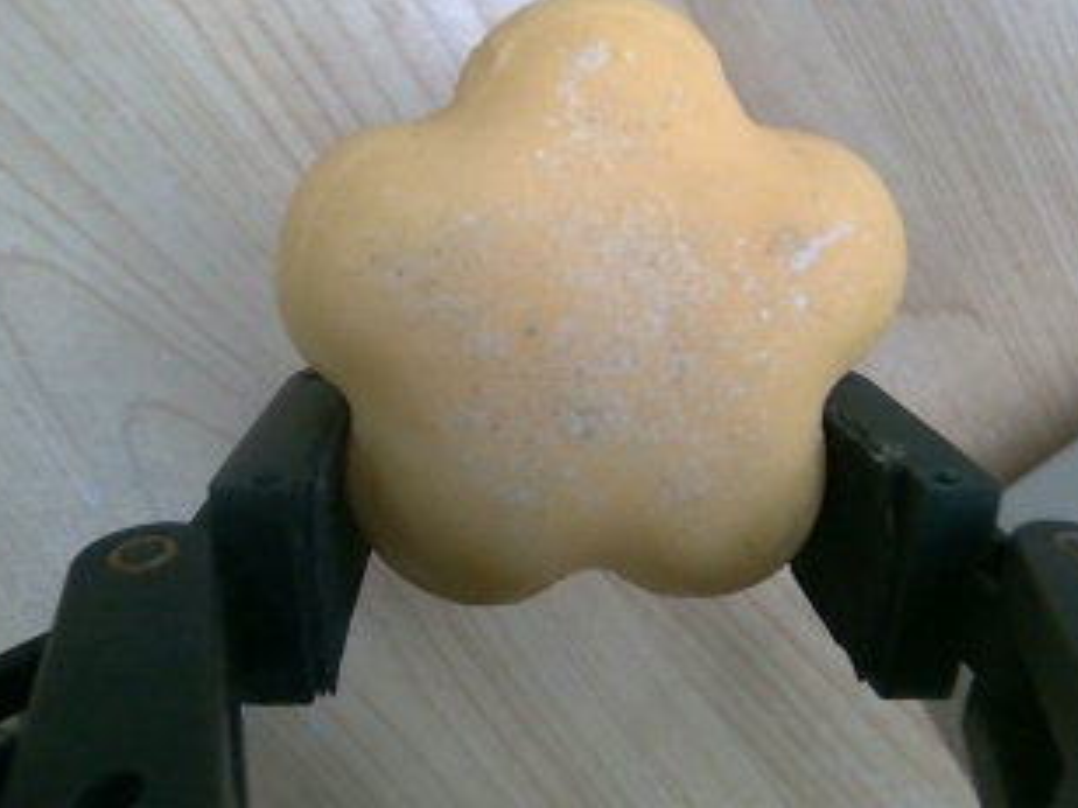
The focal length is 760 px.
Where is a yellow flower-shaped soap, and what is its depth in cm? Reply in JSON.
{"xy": [593, 264], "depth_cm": 6.7}
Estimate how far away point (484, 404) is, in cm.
7.0
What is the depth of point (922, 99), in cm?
13.3
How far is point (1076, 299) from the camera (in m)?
0.144
